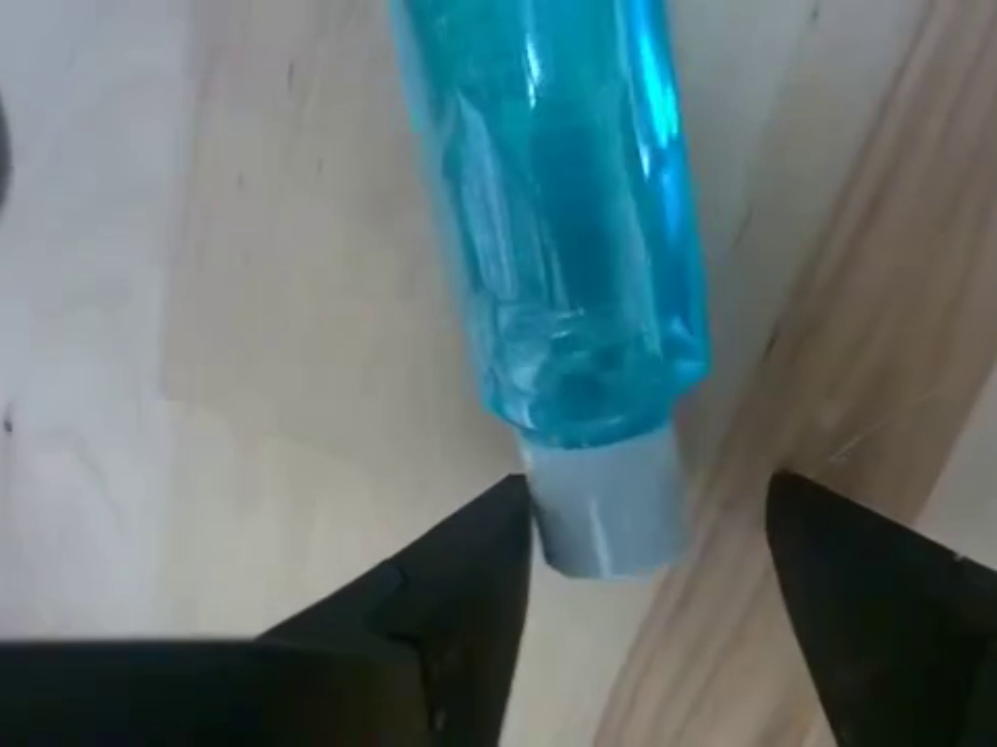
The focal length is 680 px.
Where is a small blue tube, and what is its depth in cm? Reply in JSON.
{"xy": [541, 90], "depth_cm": 7.3}
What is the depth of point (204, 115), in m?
0.096
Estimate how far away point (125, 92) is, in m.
0.097
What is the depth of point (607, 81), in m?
0.073
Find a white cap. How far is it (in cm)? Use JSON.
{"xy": [609, 507], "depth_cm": 8.8}
